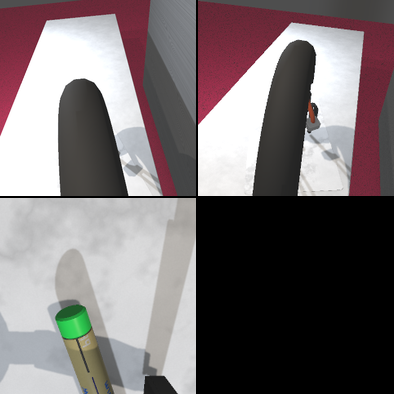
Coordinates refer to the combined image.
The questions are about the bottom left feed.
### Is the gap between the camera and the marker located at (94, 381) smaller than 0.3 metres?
yep

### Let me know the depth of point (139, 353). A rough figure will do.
Seen from the camera, point (139, 353) lies at a depth of 0.15 metres.

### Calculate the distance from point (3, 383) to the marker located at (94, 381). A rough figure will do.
The segment joining point (3, 383) and the marker located at (94, 381) has a length of 0.05 metres.

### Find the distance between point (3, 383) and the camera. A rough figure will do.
The distance between the lens and point (3, 383) is 0.14 metres.

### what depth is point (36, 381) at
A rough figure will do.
Point (36, 381) lies at roughly 0.14 metres from the camera.

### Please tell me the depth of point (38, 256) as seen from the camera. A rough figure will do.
Point (38, 256) appears at a camera distance of 0.12 metres.

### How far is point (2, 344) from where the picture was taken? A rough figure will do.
The distance from the camera to point (2, 344) is 0.13 metres.

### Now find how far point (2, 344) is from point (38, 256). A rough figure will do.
The direct distance between point (38, 256) and point (2, 344) works out to 0.05 metres.

